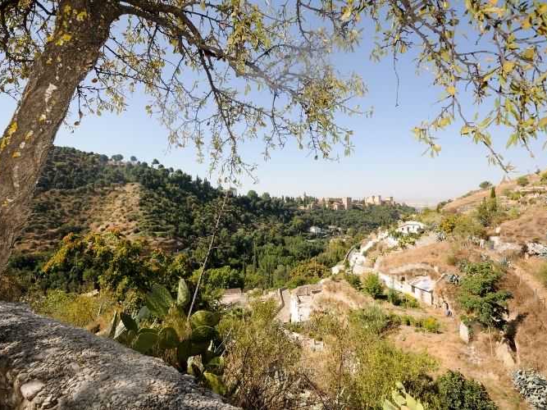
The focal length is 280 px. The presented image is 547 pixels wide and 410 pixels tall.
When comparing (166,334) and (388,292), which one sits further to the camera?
(388,292)

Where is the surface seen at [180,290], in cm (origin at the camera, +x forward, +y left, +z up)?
(444, 145, -134)

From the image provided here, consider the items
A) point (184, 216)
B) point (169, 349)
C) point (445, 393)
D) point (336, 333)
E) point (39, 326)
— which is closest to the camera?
point (39, 326)

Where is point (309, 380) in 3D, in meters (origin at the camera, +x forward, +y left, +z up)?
(3.50, -0.44, -2.16)

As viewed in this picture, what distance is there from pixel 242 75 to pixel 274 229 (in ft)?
221

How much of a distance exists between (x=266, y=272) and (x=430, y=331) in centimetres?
3466

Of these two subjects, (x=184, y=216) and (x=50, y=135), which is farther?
(x=184, y=216)

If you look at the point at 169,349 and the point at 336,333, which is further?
the point at 336,333

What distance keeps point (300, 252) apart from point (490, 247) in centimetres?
3888

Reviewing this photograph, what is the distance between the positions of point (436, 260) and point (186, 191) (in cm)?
5422

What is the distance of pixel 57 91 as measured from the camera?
1.67 metres

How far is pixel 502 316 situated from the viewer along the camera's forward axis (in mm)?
15257

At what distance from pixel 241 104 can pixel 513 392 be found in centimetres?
1591

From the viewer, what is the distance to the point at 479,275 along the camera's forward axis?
16.2 metres

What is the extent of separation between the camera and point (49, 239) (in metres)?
36.9

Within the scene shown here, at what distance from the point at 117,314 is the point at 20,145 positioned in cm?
315

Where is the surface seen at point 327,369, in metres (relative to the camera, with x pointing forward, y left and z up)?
(4.07, -0.77, -2.36)

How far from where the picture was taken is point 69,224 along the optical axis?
40642 millimetres

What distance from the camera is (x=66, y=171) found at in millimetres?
51795

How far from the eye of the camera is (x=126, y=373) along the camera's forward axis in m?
1.79

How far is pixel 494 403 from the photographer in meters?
10.4

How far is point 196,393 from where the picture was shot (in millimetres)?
1705

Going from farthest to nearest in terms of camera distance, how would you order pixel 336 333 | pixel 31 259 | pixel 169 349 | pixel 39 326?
pixel 31 259 > pixel 336 333 > pixel 169 349 > pixel 39 326
